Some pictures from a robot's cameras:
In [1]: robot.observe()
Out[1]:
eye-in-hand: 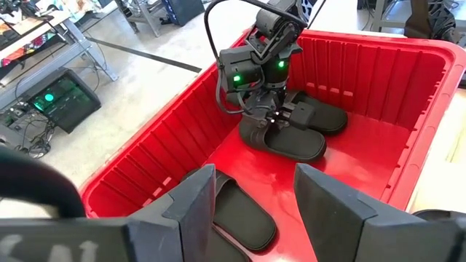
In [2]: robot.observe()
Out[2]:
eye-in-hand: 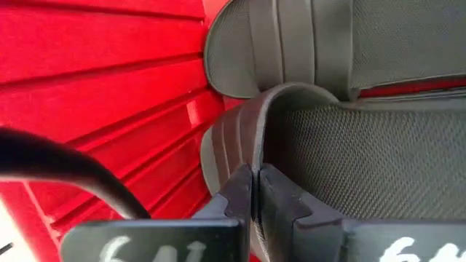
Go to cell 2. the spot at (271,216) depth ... 0.08 m
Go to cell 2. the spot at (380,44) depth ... 0.17 m
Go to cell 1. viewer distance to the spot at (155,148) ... 0.49 m
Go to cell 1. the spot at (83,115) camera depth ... 2.55 m
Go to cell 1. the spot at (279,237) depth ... 0.46 m
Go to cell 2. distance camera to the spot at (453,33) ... 0.16 m
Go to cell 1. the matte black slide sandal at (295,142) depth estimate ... 0.55 m
